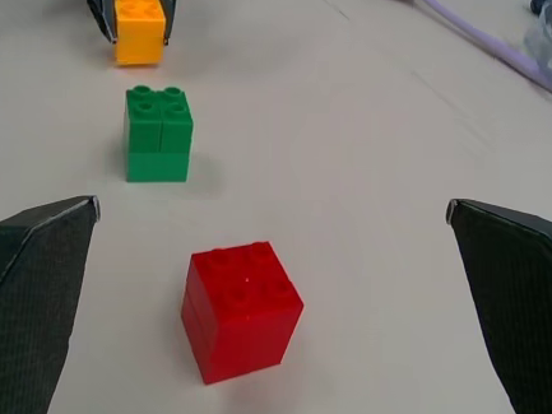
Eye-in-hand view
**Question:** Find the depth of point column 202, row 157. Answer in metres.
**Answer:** 0.274m.

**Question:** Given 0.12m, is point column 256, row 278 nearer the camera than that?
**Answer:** No.

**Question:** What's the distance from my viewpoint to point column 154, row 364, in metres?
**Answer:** 0.180m.

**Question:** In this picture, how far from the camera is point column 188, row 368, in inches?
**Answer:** 7.2in.

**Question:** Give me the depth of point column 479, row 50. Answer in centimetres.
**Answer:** 51.1cm.

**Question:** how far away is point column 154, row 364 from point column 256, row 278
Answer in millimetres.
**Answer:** 49mm.

